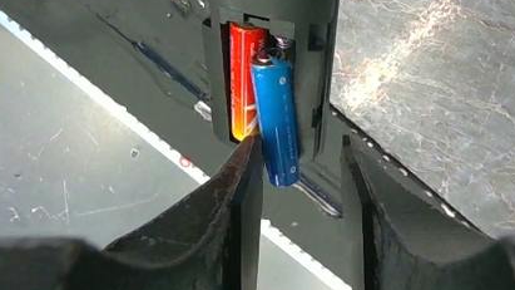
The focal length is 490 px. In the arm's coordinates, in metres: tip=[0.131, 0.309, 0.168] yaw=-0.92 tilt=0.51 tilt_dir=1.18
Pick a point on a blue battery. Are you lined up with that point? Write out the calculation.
Blue battery: at (273, 73)
Going straight down, the gripper lands at: (301, 143)
Offset right in the picture ≈ -0.005 m
Offset up in the picture ≈ 0.026 m
Picture right, in the arm's axes = (cos(yaw), sin(yaw)) = (cos(-0.92), sin(-0.92)) = (0.606, -0.796)
Picture up, in the arm's axes = (-sin(yaw), cos(yaw)) = (0.796, 0.606)
Move = offset right × picture right + offset up × picture up = -0.005 × (0.606, -0.796) + 0.026 × (0.796, 0.606) = (0.018, 0.020) m
Goal = tip + move = (0.131, 0.309) + (0.018, 0.020) = (0.149, 0.329) m
Distance to move = √(0.018² + 0.020²) = 0.027 m
Lined up (within 0.02 m)? 0.027 ≥ 0.02, so no
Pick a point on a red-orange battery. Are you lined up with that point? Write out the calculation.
Red-orange battery: at (248, 39)
Going straight down, the gripper lands at: (301, 143)
Offset right in the picture ≈ -0.013 m
Offset up in the picture ≈ 0.035 m
Picture right, in the arm's axes = (cos(yaw), sin(yaw)) = (cos(-0.92), sin(-0.92)) = (0.606, -0.796)
Picture up, in the arm's axes = (-sin(yaw), cos(yaw)) = (0.796, 0.606)
Move = offset right × picture right + offset up × picture up = -0.013 × (0.606, -0.796) + 0.035 × (0.796, 0.606) = (0.020, 0.032) m
Goal = tip + move = (0.131, 0.309) + (0.020, 0.032) = (0.151, 0.341) m
Distance to move = √(0.020² + 0.032²) = 0.038 m
Lined up (within 0.02 m)? 0.038 ≥ 0.02, so no
